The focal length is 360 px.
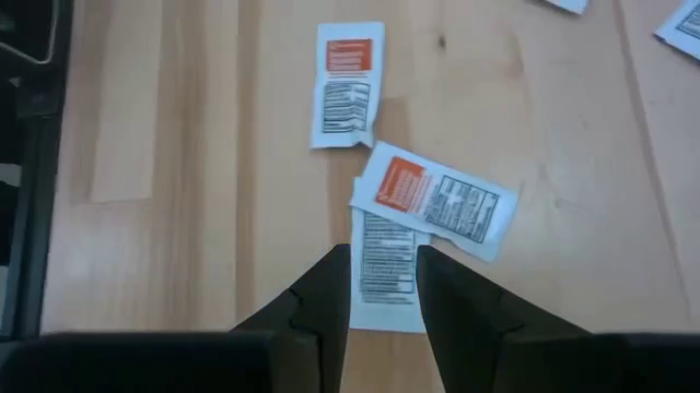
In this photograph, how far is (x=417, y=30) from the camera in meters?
0.167

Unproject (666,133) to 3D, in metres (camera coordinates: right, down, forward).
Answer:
(0.126, -0.026, 0.141)

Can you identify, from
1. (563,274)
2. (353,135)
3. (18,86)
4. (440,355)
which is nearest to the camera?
(440,355)

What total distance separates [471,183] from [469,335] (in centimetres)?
9.1

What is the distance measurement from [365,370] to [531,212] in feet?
0.305

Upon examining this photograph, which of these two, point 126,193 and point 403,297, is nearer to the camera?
point 403,297

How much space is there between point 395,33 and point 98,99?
160 millimetres

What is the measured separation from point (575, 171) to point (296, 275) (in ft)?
0.407

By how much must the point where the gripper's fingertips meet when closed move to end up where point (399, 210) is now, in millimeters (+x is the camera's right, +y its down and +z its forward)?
(10, -13, 44)

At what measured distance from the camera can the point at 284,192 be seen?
0.163 metres

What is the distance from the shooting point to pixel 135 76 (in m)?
0.189

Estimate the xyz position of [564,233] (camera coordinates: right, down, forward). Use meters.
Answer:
(0.085, 0.014, 0.141)

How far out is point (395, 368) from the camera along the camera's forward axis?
0.142m

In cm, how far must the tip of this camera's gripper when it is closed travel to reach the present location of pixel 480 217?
5.8

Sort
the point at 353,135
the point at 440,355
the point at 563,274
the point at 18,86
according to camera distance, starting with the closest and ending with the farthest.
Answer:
the point at 440,355, the point at 563,274, the point at 353,135, the point at 18,86

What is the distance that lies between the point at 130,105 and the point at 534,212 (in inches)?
7.97

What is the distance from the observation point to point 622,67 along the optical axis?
14.9 cm

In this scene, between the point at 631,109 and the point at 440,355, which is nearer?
the point at 440,355

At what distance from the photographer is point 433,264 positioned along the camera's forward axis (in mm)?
90

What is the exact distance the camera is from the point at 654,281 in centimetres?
13.3

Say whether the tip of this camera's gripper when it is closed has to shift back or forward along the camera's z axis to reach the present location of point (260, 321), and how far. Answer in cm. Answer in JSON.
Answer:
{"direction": "back", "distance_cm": 4.8}

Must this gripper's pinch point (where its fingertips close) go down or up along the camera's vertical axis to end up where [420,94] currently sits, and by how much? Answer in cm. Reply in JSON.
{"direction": "up", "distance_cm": 6.5}

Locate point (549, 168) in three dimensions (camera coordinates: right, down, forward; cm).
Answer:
(8.2, -1.2, 14.6)

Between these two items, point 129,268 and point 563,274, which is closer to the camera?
point 563,274

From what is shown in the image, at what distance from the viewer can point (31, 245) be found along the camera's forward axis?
18.0 cm

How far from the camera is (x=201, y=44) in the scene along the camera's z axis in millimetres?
186

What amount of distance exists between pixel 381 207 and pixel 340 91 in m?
0.059
